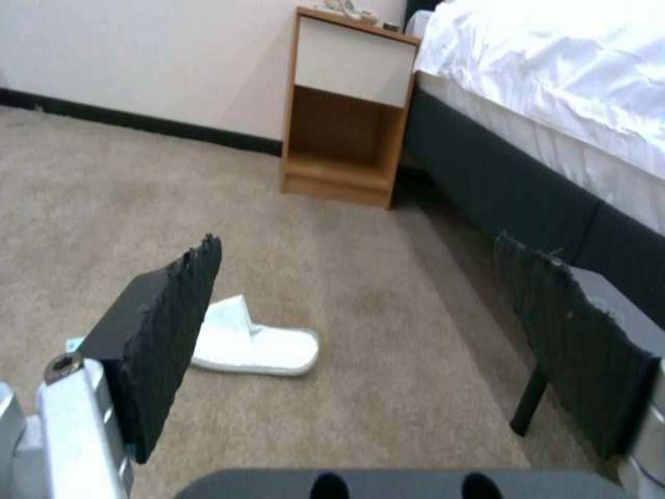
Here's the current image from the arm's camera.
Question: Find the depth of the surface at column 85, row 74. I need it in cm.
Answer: About 125.4 cm

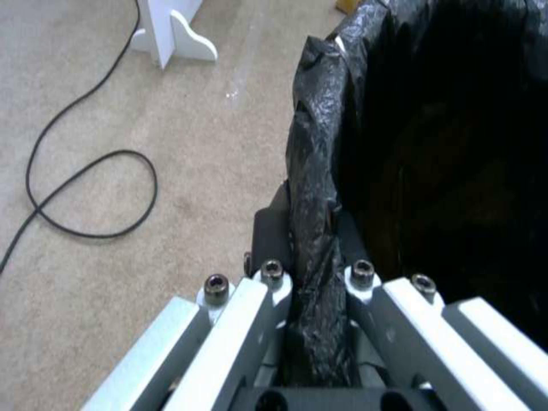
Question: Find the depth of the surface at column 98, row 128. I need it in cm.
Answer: About 74.7 cm

